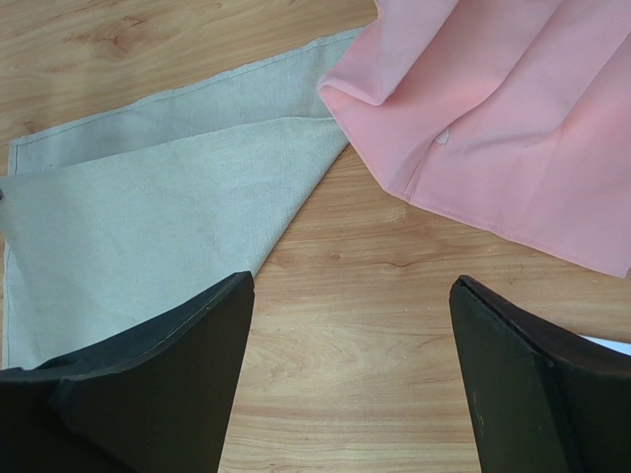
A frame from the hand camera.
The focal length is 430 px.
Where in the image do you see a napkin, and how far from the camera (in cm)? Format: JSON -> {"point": [153, 207], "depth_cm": 45}
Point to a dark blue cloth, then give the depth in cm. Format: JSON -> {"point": null, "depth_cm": null}
